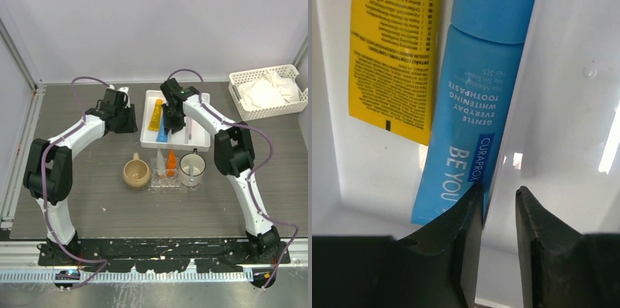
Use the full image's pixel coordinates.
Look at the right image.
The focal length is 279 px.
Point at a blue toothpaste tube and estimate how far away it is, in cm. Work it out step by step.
Pixel: (469, 109)
Opposite edges: (436, 104), (506, 118)
Span in the image = √((506 − 436)² + (118 − 104)²) = 71 px
Actual span ≈ 3.1 cm
Distance = focal length × actual span ÷ span in the image = 279 × 3.1 ÷ 71 = 12.2 cm
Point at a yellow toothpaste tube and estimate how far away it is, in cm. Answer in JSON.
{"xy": [392, 63], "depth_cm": 12.0}
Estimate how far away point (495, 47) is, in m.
0.10
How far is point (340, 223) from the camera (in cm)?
19.4
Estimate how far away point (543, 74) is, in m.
0.13
